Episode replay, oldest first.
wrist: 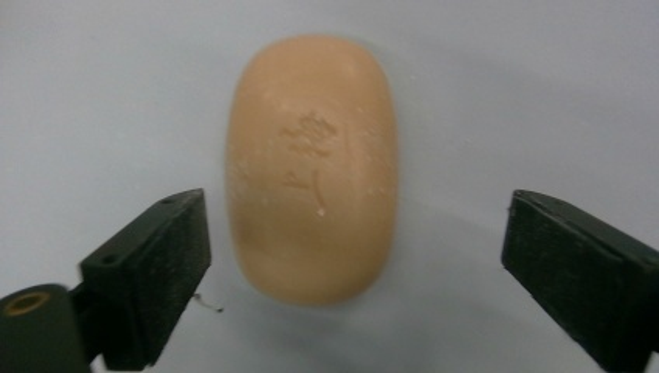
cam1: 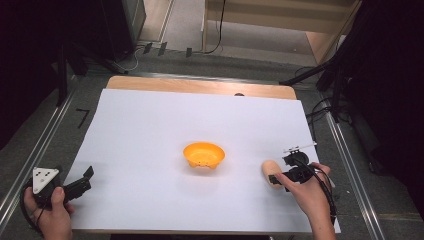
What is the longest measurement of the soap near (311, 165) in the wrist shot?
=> 9 centimeters
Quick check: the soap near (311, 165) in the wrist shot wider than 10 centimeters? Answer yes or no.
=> no
